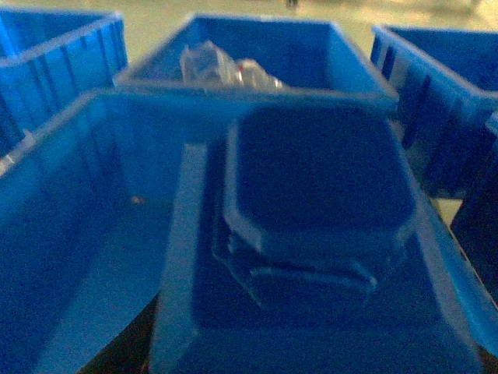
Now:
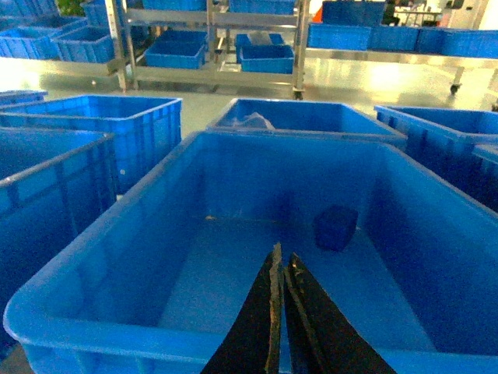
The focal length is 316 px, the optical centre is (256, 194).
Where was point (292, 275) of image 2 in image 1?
on the gripper
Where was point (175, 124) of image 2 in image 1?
[115, 50]
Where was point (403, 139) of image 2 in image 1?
[392, 97]
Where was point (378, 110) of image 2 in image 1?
[376, 32]
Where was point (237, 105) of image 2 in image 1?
[192, 26]
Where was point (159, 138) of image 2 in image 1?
[88, 77]
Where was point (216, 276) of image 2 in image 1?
[123, 300]
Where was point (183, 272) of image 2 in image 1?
[79, 295]
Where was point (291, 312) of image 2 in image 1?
on the gripper
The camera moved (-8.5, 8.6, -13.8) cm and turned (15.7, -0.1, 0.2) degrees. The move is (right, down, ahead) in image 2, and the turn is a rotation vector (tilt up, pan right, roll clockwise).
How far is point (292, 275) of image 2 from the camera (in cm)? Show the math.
Same point in image 1: it moves with the camera, so can't triangulate
Estimated depth ≈ 8.9 cm
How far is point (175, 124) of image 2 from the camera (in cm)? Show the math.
Same point in image 1: (115, 50)
Lens distortion: small
With the camera's turn undone = (115, 50) rotated by (-15.7, 0.1, -0.2) degrees = (126, 146)
Parallax in x = 126 − 175 = -49 px
Pixels from centre = 126 − 256 = -130 px
Depth = (focal length × move right − pixels from centre × move ahead) / parallax = (316 × (-8.5) − (-130) × (-13.8)) / (-49) = (-2686 − 1794) / (-49) = -4480 / (-49) = 91.4 cm
